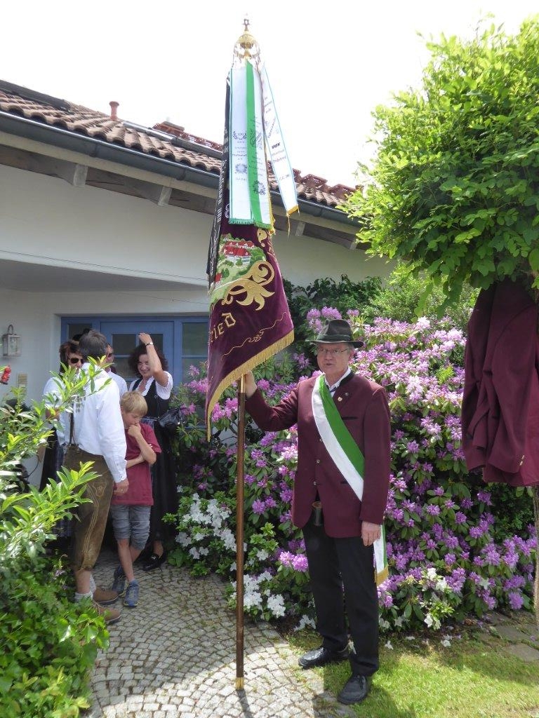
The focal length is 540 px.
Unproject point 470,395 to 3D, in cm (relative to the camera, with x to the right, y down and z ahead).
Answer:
(110, 20, 295)

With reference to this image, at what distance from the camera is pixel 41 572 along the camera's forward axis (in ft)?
10.7

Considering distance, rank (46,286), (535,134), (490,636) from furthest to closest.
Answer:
(46,286), (490,636), (535,134)

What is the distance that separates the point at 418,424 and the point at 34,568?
2.92 metres

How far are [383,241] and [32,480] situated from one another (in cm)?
499

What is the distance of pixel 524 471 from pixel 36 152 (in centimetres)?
421

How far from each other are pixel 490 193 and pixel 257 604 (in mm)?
3033

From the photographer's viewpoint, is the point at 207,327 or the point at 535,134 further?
the point at 207,327

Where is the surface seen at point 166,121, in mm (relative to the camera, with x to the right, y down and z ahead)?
(-1953, -4513, 10297)

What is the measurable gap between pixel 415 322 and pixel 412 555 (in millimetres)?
2262

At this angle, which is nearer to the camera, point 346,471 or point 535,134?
point 535,134

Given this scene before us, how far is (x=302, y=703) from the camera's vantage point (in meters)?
2.95

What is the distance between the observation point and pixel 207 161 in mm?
5477

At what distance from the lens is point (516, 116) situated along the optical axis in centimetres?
231

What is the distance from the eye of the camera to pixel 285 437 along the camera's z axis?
14.8 feet

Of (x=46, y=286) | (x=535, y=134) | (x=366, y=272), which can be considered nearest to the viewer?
(x=535, y=134)

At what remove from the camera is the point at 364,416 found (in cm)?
314

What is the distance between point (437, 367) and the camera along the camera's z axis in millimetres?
4828

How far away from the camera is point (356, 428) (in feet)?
10.3

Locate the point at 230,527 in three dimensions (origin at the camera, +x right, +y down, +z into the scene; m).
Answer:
(-0.34, 1.46, 4.70)

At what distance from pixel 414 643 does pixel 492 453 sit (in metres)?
1.72

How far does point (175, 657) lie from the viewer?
3338 millimetres
